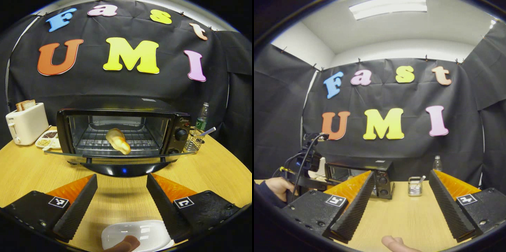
Q: Quick one: depth of the oven near (x=383, y=167)?
Options: 75 centimetres | 110 centimetres | 51 centimetres
A: 51 centimetres
Q: Quick sanity check: the spot at (x=363, y=90) more than 50 centimetres out from the camera?
Options: No | Yes
A: Yes
Q: Can you see whether the spot at (x=338, y=158) or the spot at (x=446, y=140) is farther from the camera?
Options: the spot at (x=446, y=140) | the spot at (x=338, y=158)
A: the spot at (x=338, y=158)
Q: Does the camera see the spot at (x=313, y=118) at a greater distance than the spot at (x=419, y=147)?
Options: No | Yes
A: Yes
Q: Estimate the distance from the camera to the spot at (x=410, y=142).
Options: 88 centimetres | 172 centimetres | 336 centimetres | 657 centimetres
A: 88 centimetres
